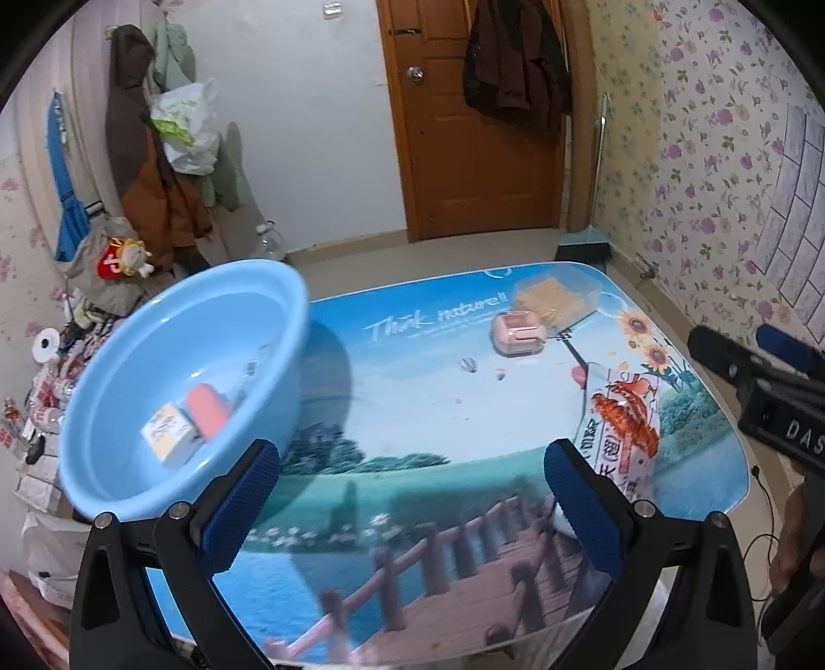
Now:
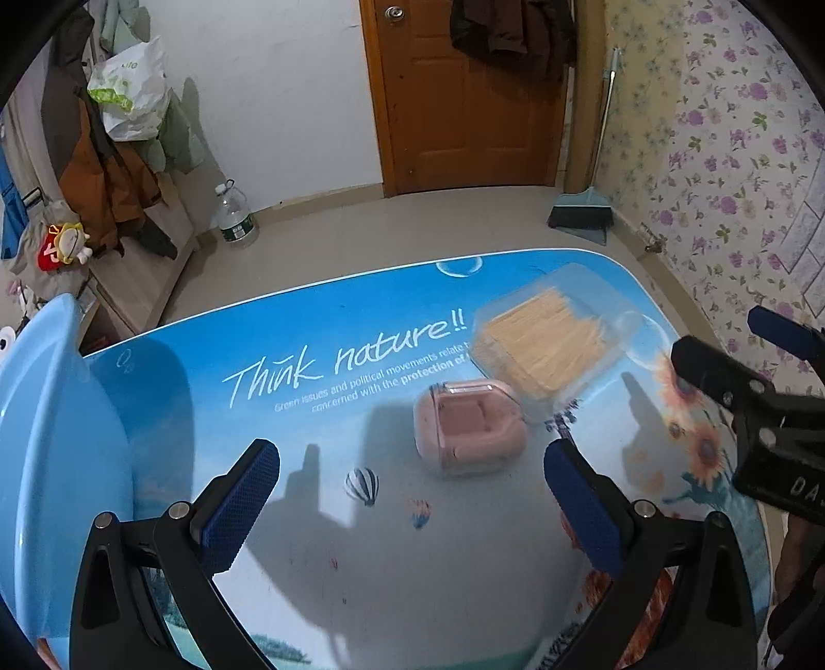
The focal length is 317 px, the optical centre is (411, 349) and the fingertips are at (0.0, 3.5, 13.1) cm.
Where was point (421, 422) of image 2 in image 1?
[495, 330]
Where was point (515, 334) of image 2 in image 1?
[536, 296]
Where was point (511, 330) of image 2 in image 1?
[534, 295]
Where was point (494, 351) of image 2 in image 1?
[525, 305]
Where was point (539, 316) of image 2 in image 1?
[547, 289]
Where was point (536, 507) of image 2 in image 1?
[557, 370]
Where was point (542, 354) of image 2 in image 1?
[550, 306]
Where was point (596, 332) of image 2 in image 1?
[578, 299]
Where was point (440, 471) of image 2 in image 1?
[507, 353]
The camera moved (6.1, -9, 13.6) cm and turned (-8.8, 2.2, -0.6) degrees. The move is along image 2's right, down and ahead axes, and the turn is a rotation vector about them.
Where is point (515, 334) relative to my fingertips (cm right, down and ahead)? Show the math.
In image 1: (536, 296)
Lens distortion: small
Without the rotation = (536, 296) rotated by (8.8, -2.2, 0.6) degrees = (527, 247)
Parallax in y = 247 - 334 = -87 px
Pixels from centre = 247 - 349 = -102 px
Depth = (focal length * move down - pixels from centre * move ahead) / parallax = (317 * (-9) - (-102) * 13.6) / (-87) = (-2853 - (-1387.2)) / (-87) = -1465.8 / (-87) = 16.8 cm
Right of the camera ~ 5.8 cm
Down from the camera ~ -0.8 cm
From the fingertips = (right, down, depth) - fingertips = (5.8, -0.8, 16.8) - (0.0, 3.5, 13.1) = (5.8, -4.3, 3.7) cm
Would closing now pinch that exact spot? no
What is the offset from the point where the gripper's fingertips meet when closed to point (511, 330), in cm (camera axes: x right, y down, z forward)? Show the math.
In image 1: (534, 295)
Lens distortion: small
Without the rotation = (534, 295) rotated by (8.8, -2.2, 0.6) degrees = (525, 246)
Parallax in y = 246 - 330 = -84 px
Pixels from centre = 246 - 349 = -103 px
Depth = (focal length * move down - pixels from centre * move ahead) / parallax = (317 * (-9) - (-103) * 13.6) / (-84) = (-2853 - (-1400.8)) / (-84) = -1452.2 / (-84) = 17.3 cm
Right of the camera ~ 5.7 cm
Down from the camera ~ -1.0 cm
From the fingertips = (right, down, depth) - fingertips = (5.7, -1.0, 17.3) - (0.0, 3.5, 13.1) = (5.7, -4.5, 4.2) cm
Would closing now pinch that exact spot? no
